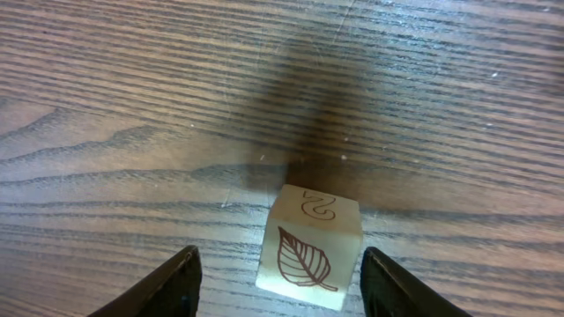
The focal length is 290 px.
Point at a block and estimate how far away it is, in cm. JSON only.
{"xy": [312, 241], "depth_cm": 9.0}
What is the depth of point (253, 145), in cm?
11.7
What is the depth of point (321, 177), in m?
0.115
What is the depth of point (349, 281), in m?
0.089
